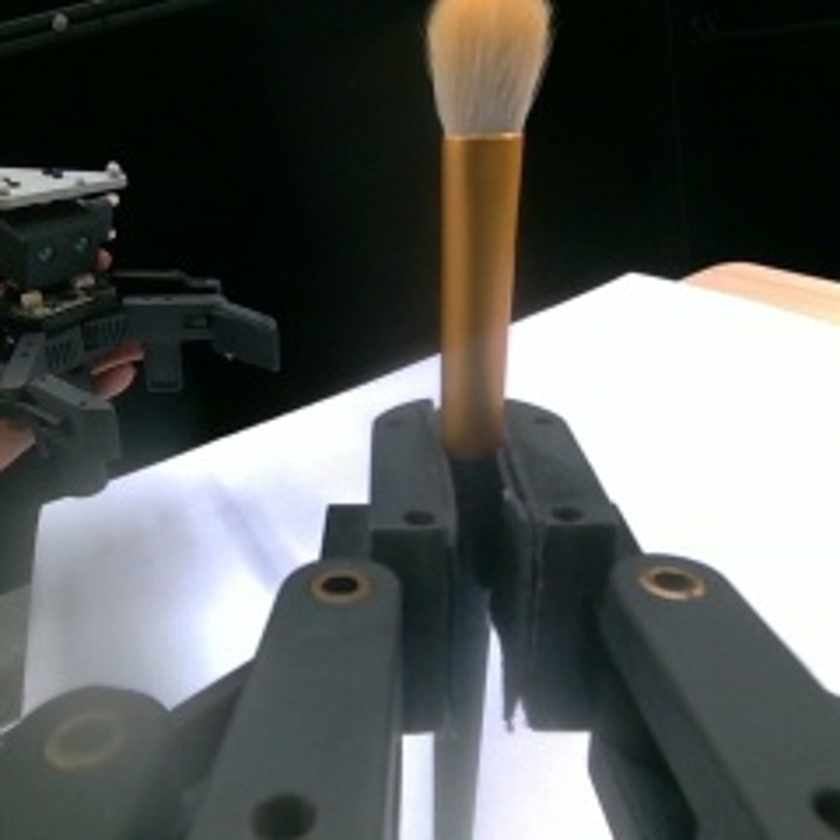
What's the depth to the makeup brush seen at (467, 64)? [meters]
Approx. 0.075 m.

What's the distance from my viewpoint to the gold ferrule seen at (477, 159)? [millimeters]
Approx. 79 mm.

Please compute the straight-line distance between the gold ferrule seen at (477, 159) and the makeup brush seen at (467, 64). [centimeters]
Approx. 0.9 cm.

